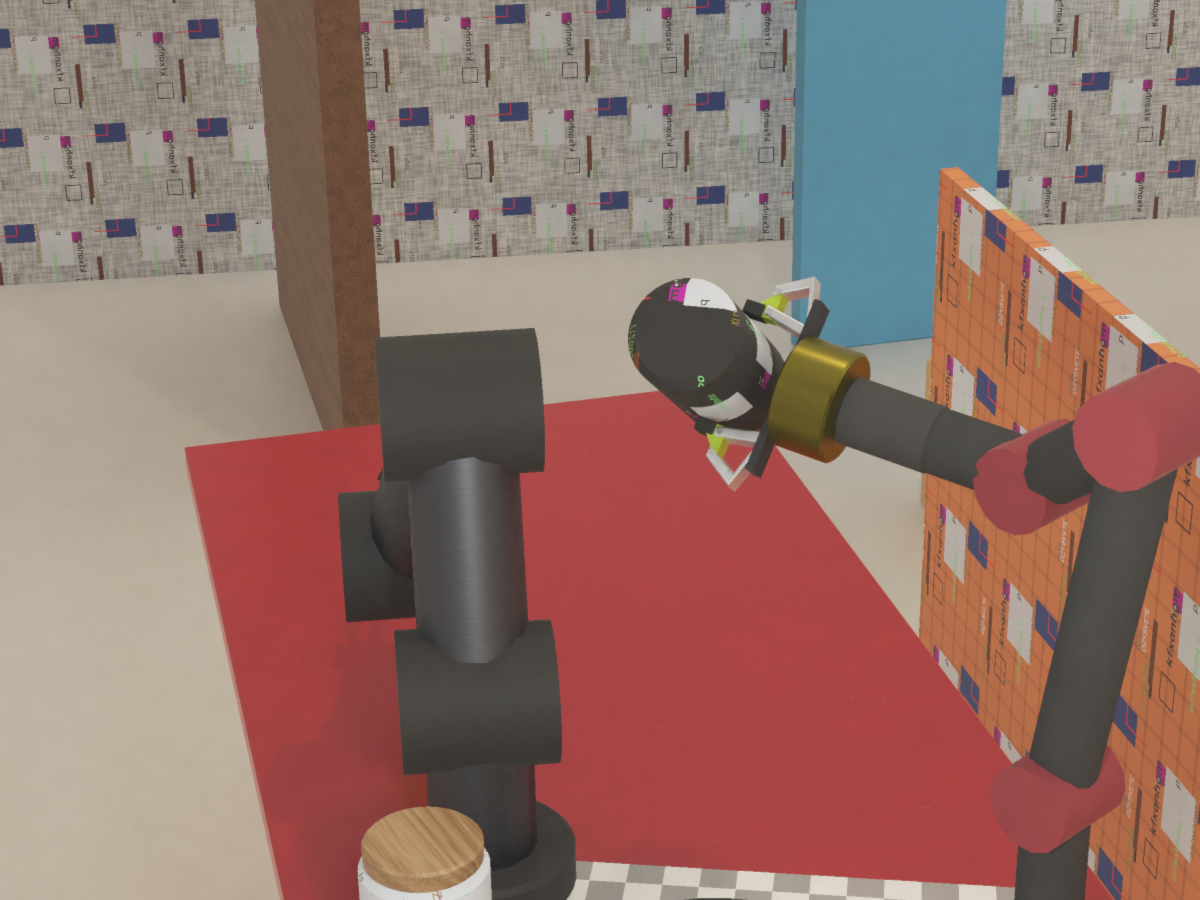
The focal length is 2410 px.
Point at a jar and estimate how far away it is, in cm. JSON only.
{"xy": [424, 857], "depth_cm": 151.7}
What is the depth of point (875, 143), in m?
3.983
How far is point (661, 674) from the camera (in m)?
1.966
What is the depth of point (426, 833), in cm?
154.1
